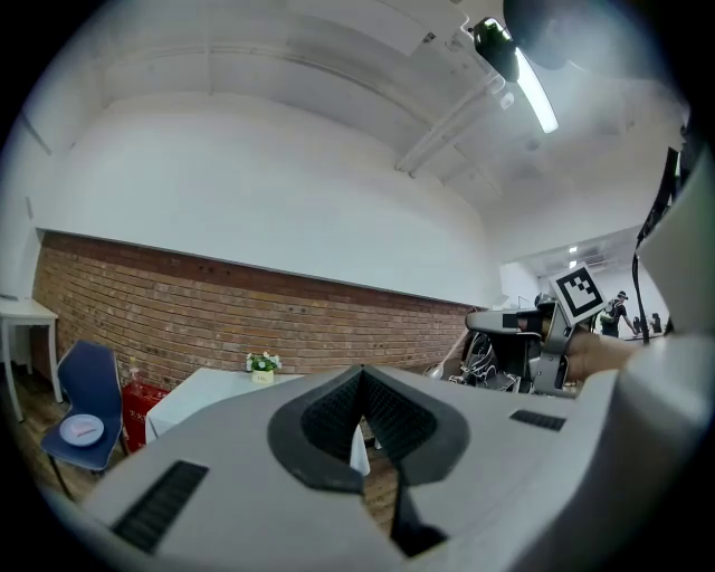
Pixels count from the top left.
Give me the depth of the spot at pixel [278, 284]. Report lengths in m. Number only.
1.059
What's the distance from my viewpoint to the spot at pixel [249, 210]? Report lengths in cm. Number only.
90.0
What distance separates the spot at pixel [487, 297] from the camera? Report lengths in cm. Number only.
207.1
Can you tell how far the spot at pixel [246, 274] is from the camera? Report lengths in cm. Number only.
97.4
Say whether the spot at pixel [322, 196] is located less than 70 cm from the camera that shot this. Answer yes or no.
No.
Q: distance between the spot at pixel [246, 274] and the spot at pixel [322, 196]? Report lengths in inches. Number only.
29.8
